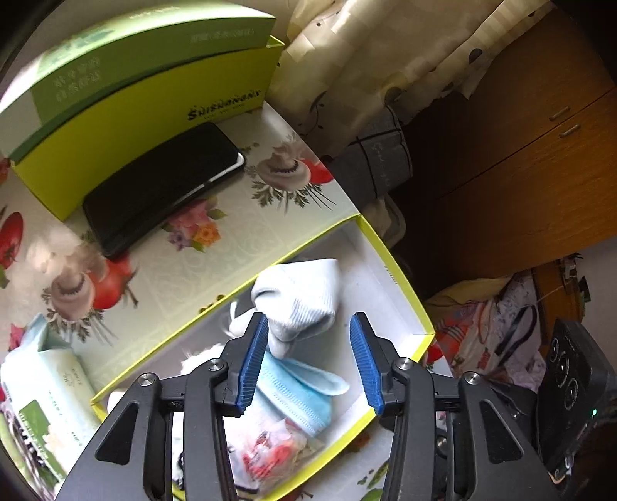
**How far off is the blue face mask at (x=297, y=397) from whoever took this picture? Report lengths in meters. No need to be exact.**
About 0.14 meters.

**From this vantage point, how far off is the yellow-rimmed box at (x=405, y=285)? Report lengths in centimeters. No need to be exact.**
Approximately 22 centimeters.

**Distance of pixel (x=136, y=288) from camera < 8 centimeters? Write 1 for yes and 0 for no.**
0

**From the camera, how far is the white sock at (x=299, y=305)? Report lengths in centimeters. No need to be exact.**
14 centimeters from the camera.

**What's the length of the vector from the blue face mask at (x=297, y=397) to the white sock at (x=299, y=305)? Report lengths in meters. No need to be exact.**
About 0.07 meters.

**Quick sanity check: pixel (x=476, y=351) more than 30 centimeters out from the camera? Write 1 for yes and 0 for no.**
1

